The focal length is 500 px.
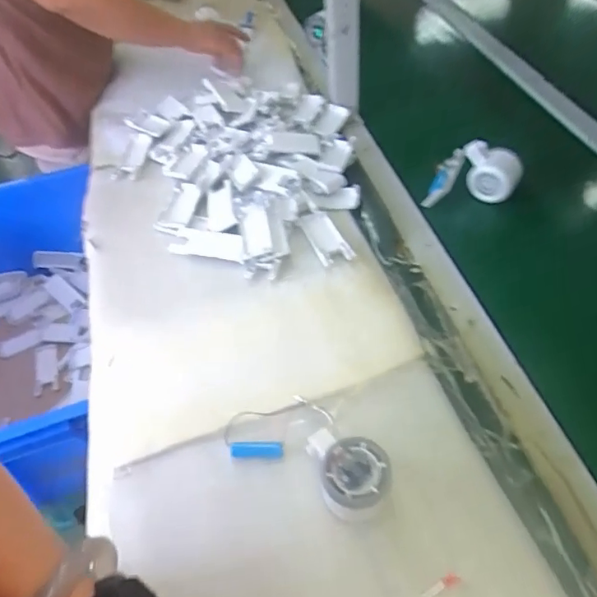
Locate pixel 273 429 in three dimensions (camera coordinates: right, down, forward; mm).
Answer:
(-25, 130, 501)

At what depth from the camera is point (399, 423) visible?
491 millimetres

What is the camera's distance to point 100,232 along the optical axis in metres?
0.70

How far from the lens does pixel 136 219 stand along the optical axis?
71.3 centimetres

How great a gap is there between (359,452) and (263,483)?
10.0cm

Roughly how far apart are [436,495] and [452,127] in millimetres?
837

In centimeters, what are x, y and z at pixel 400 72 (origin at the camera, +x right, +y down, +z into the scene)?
(19.8, -43.7, 97.6)

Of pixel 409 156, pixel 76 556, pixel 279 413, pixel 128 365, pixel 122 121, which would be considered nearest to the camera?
pixel 76 556

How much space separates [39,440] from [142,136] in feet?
1.60

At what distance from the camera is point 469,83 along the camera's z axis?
1006 millimetres

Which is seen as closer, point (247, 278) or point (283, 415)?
point (283, 415)

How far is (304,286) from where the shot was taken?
24.17 inches

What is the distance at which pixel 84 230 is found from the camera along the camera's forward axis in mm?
699

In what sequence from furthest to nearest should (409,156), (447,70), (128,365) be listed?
1. (409,156)
2. (447,70)
3. (128,365)

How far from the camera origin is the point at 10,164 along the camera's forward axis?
2.13 m

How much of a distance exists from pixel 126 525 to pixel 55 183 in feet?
2.29

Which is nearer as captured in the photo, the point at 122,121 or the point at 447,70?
the point at 122,121

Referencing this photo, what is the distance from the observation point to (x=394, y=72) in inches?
38.05

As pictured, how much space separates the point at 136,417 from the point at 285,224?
1.038ft

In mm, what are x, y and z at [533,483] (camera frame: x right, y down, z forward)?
(212, 167, 456)

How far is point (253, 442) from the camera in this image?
19.30 inches

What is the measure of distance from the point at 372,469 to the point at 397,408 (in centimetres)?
9.2

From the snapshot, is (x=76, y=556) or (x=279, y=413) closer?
(x=76, y=556)
